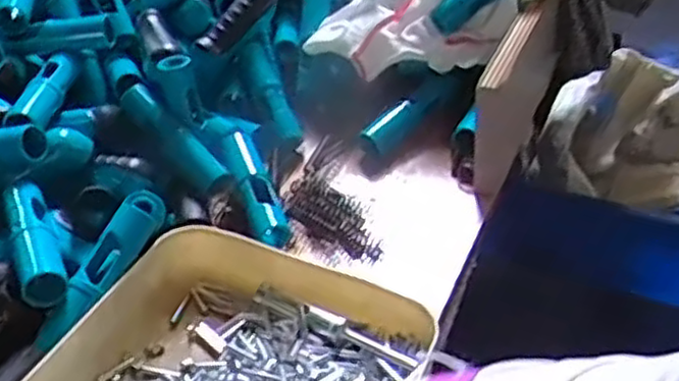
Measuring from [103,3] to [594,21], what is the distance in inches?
19.27

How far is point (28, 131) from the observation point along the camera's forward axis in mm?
569

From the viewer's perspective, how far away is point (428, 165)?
70.4 cm

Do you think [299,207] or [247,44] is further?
[247,44]

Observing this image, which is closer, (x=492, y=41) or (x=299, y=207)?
(x=299, y=207)

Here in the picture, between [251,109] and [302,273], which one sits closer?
[302,273]

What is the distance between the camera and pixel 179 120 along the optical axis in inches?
25.86

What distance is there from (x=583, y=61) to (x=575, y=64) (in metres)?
0.011

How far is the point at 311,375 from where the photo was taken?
1.551ft

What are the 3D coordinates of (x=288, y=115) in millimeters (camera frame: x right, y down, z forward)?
(-50, -73, 736)

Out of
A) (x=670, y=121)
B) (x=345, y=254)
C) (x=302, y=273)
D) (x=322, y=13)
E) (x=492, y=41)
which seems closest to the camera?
(x=302, y=273)

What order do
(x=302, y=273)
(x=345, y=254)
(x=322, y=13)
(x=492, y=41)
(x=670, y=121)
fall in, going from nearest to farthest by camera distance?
(x=302, y=273), (x=345, y=254), (x=492, y=41), (x=322, y=13), (x=670, y=121)

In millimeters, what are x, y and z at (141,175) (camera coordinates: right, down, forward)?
(-165, -12, 625)

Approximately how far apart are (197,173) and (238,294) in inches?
5.46

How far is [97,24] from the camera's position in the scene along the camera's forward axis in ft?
2.232

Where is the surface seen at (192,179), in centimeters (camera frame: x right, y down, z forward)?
(-12.9, -0.9, 65.5)

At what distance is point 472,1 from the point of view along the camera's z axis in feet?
2.297

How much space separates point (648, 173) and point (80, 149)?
0.824 m

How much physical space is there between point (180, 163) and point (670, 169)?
2.454 ft

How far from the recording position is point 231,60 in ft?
2.405

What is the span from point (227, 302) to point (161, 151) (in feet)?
0.559

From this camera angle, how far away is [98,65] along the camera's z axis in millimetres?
726

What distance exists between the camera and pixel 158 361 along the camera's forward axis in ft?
1.728
